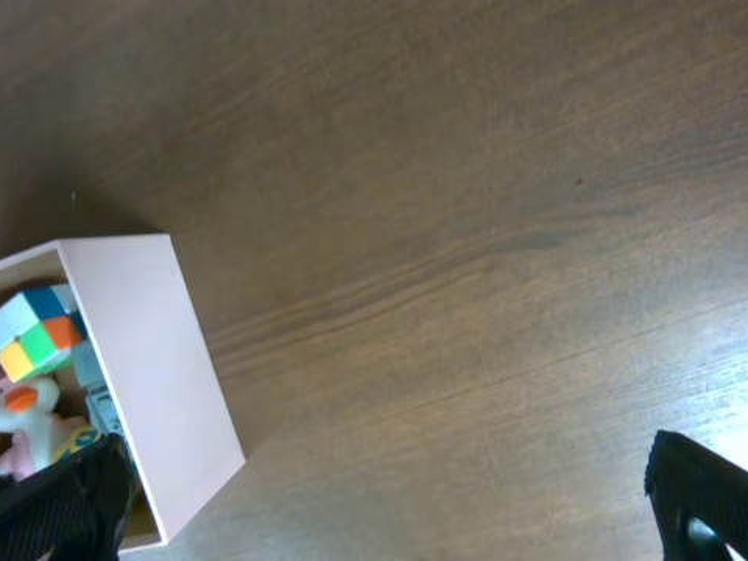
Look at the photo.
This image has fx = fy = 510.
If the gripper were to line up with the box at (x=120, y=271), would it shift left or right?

Left, as far as I can tell.

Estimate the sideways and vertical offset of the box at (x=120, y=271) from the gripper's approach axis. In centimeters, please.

Aligning the claw with the box at (x=120, y=271) in the gripper's frame takes 17.2 centimeters left and 6.3 centimeters down.

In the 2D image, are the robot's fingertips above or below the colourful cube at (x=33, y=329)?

The robot's fingertips appear below the colourful cube at (x=33, y=329) in the 2D image.

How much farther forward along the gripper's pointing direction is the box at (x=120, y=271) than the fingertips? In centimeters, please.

Roughly 23.2 centimeters ahead of the tips.

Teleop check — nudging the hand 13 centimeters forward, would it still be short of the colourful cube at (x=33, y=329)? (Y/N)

Y.

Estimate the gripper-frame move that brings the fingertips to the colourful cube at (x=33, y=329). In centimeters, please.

The gripper should go 24.3 centimeters left, 10.8 centimeters down and 23.2 centimeters forward.

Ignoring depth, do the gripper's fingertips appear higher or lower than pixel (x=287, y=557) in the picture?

The gripper's fingertips are higher in the picture.

